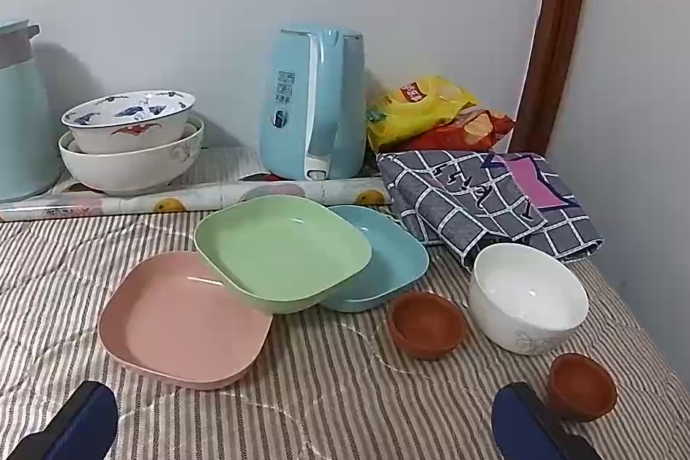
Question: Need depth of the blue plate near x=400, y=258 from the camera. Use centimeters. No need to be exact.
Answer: 47cm or so.

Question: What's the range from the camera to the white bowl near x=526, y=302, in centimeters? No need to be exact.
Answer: About 41cm.

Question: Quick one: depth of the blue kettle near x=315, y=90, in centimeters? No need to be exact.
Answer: About 51cm from the camera.

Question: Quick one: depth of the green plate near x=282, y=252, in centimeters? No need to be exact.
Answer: I'd estimate 43cm.

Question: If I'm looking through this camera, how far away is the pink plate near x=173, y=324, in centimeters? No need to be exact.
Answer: 38cm or so.

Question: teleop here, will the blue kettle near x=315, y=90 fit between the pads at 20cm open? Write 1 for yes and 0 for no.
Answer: 1

